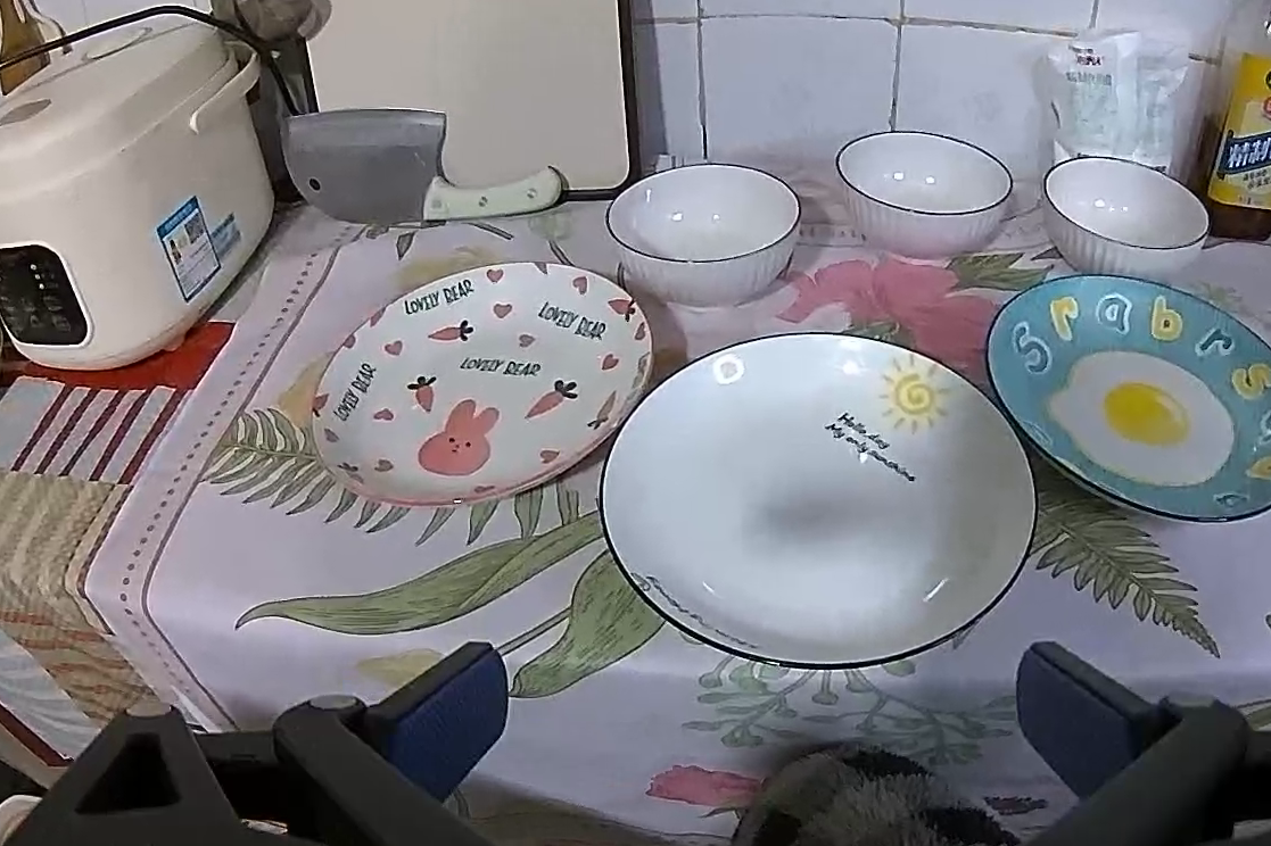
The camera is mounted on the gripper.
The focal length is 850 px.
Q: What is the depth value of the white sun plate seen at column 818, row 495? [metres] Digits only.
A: 0.428
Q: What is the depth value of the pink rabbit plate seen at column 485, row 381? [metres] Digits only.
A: 0.490
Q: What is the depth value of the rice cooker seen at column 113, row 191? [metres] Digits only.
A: 0.429
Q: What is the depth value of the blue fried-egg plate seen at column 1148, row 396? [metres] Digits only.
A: 0.470
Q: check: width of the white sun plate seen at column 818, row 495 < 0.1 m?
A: No
